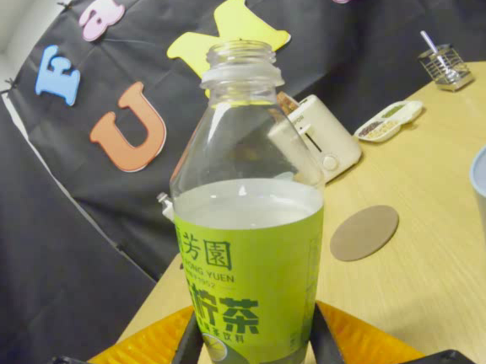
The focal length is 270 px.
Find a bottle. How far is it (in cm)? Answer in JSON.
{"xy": [247, 179], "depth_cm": 9.3}
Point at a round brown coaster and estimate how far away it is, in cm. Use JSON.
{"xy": [364, 232], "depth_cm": 33.3}
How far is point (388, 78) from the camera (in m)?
0.658
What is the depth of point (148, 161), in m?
0.879
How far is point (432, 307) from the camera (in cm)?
16.2
